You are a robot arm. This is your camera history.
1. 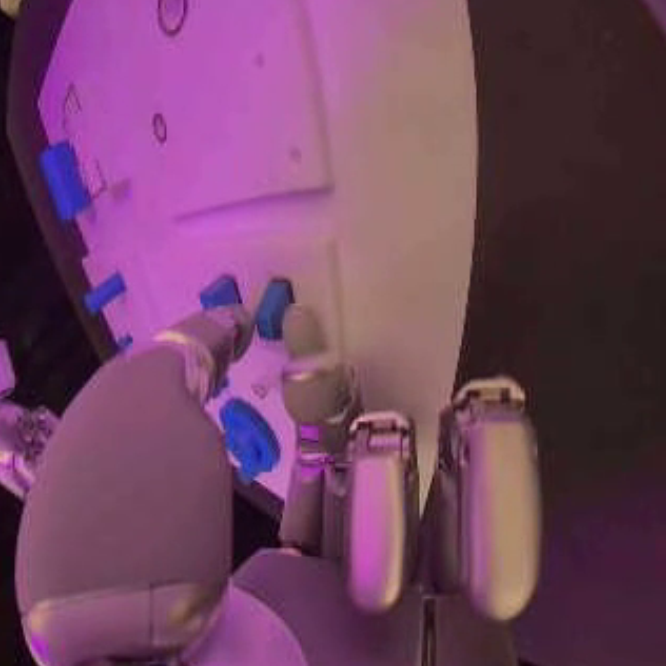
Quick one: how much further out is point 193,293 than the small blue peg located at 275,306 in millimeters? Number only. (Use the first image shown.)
55

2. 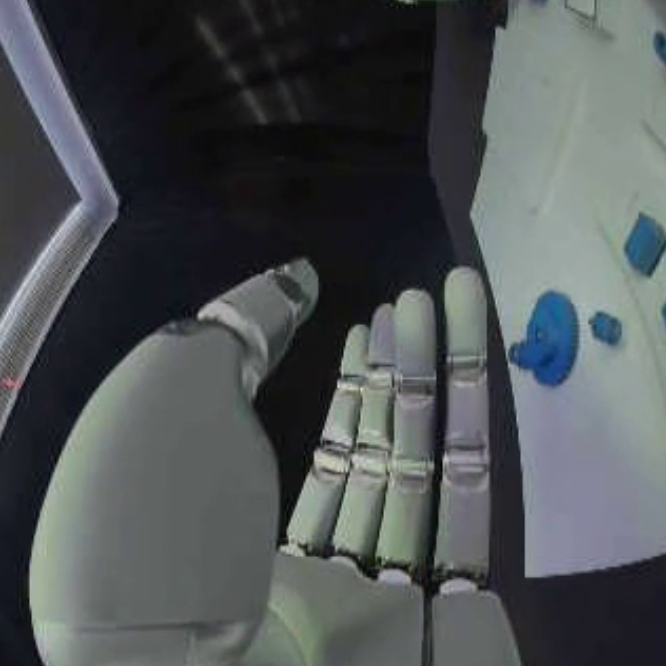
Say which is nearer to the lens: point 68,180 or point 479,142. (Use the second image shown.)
point 479,142

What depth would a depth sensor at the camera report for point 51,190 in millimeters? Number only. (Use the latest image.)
961

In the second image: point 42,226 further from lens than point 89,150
Nope.

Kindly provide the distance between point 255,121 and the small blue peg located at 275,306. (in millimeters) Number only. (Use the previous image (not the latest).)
63

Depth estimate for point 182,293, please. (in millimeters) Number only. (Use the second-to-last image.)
185

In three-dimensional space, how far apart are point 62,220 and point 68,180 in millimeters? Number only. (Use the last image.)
202

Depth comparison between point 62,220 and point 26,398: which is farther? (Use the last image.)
point 62,220

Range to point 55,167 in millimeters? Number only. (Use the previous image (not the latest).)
166

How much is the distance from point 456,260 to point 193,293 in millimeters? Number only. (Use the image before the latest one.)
158

